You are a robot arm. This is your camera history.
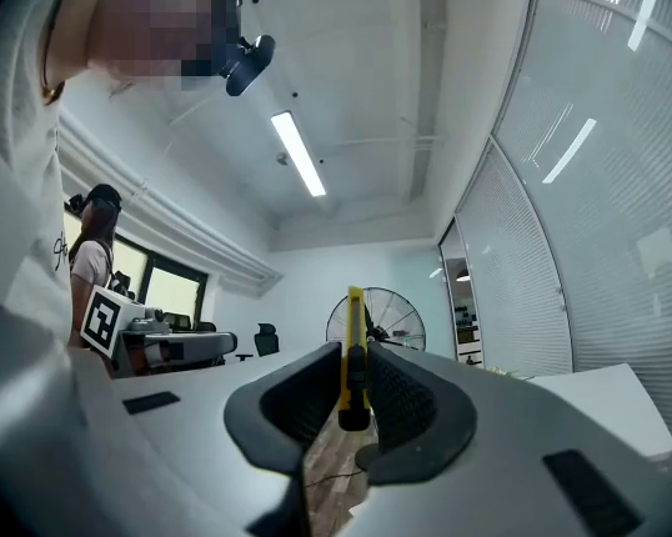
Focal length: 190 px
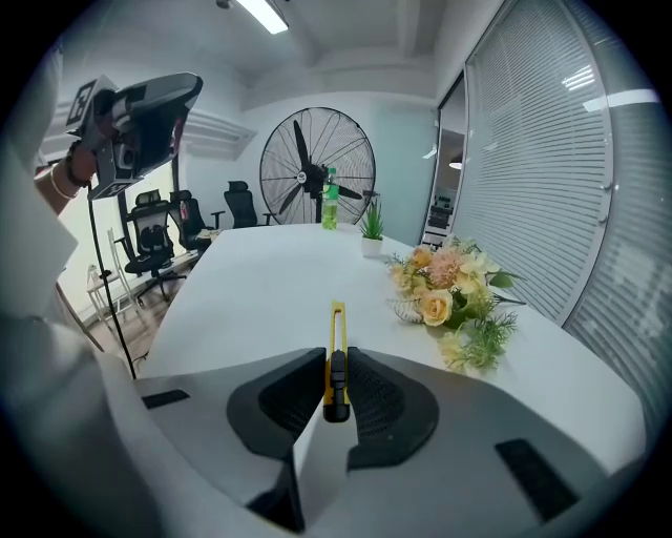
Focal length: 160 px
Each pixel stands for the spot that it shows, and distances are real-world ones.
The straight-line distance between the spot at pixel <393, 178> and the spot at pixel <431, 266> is 2.1 m.
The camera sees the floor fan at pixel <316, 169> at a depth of 0.8 m.
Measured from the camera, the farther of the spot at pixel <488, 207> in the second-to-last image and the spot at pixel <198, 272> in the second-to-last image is the spot at pixel <198, 272> in the second-to-last image.
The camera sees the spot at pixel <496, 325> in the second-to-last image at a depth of 1.3 m.
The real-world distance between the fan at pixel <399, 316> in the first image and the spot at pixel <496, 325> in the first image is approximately 0.9 m.
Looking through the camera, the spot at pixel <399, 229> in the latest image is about 2.2 m away.
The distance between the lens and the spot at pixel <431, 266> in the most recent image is 0.2 m.
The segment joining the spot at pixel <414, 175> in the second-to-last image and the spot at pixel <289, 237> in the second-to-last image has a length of 2.6 m.
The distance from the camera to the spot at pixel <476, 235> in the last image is 0.8 m.
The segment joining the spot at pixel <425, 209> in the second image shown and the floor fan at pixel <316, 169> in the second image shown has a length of 1.8 m.
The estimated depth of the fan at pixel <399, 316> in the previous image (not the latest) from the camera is 1.4 m.
